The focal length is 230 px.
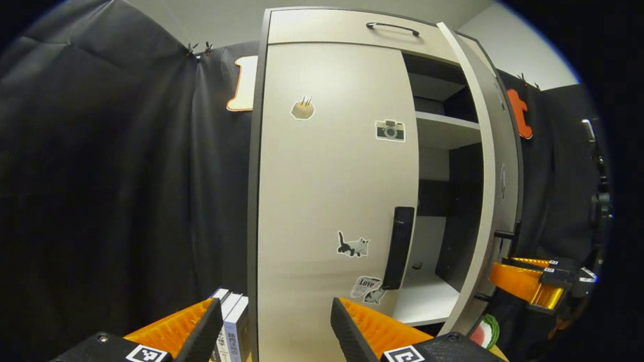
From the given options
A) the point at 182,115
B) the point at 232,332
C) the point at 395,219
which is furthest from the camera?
the point at 182,115

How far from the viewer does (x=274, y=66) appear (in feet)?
1.144

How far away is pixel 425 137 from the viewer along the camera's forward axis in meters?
0.514

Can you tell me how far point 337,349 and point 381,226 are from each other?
30.5 centimetres

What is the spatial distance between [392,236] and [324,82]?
29.3cm

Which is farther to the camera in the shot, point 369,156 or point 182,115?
point 182,115

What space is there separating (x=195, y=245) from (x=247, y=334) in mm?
461

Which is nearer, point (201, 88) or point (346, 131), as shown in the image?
point (346, 131)

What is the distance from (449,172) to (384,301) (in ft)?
1.628

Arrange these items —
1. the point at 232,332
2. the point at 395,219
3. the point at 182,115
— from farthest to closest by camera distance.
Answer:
the point at 182,115
the point at 232,332
the point at 395,219

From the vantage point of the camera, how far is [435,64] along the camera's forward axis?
0.391m

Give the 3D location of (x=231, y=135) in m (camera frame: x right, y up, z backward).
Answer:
(-0.346, 0.214, -0.817)

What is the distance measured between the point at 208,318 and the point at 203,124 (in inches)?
35.72

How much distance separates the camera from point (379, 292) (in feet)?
1.092

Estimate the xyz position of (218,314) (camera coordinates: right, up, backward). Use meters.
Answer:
(-0.065, -0.102, -0.113)

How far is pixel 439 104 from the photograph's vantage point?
628mm

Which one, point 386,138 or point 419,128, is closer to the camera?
point 386,138

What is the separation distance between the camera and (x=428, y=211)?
0.635 metres

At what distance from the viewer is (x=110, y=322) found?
260 millimetres

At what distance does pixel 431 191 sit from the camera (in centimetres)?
63.6

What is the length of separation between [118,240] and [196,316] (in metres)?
0.545

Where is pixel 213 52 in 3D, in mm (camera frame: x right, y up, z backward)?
(-474, 737, -830)

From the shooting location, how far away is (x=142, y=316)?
1.284 feet
